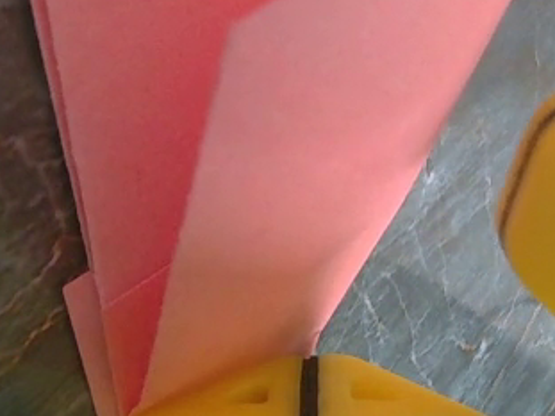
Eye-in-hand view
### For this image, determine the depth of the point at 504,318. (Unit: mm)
~156 millimeters

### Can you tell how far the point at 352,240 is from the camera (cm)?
~9 centimeters

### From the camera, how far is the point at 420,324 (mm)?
~124 millimeters

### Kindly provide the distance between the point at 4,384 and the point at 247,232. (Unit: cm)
~3 centimeters

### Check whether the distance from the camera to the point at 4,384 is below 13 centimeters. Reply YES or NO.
YES

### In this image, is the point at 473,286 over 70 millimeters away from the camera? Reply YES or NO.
YES

